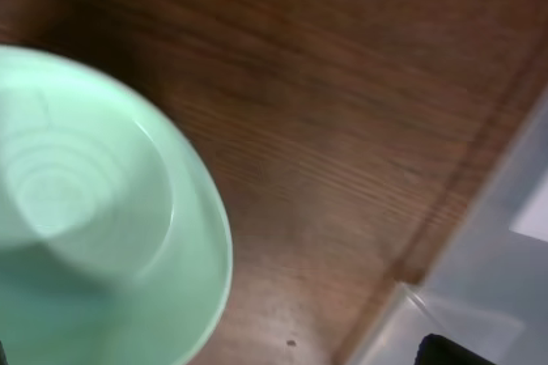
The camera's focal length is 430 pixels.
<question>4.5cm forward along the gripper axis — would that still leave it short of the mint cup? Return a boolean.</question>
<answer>true</answer>
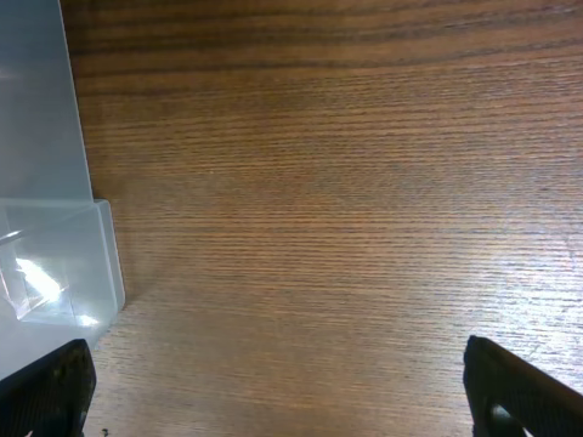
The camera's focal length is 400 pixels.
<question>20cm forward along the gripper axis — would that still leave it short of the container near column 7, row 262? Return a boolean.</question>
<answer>false</answer>
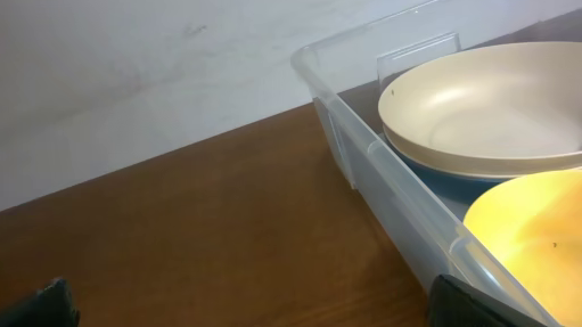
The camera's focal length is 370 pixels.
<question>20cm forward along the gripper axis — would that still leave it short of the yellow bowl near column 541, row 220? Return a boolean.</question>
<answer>false</answer>
